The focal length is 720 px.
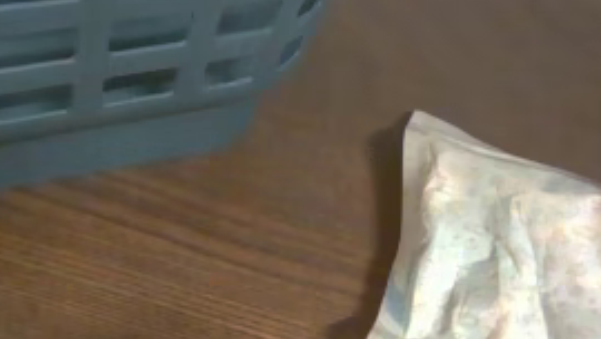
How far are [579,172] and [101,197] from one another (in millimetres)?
222

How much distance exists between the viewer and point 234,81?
0.880 ft

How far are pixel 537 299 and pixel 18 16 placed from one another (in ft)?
0.596

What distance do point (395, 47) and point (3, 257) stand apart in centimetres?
23.3

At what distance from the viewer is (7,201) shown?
25.7 cm

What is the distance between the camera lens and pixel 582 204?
269 mm

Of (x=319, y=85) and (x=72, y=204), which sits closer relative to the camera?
(x=72, y=204)

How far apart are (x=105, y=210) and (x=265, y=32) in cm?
8.8

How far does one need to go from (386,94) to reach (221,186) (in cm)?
11.0

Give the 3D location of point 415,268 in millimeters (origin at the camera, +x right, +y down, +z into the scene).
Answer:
(40, 36, 262)

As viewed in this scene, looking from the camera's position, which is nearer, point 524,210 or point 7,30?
point 7,30

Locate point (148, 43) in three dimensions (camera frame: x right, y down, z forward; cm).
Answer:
(-5.0, -4.0, 23.5)

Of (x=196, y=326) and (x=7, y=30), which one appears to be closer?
(x=7, y=30)

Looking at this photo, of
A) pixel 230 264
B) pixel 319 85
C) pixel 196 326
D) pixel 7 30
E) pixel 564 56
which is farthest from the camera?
pixel 564 56

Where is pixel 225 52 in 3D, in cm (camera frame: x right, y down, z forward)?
(-2.6, -4.0, 25.2)

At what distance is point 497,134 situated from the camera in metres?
0.361

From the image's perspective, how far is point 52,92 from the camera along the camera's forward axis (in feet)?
0.760

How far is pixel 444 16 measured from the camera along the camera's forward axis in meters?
0.426

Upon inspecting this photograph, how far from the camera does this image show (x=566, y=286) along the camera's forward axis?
0.801 ft

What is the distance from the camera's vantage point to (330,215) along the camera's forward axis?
296 millimetres

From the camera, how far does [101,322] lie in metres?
0.233

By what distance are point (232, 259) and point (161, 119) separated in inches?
2.33

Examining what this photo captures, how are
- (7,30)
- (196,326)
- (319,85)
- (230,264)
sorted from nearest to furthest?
1. (7,30)
2. (196,326)
3. (230,264)
4. (319,85)
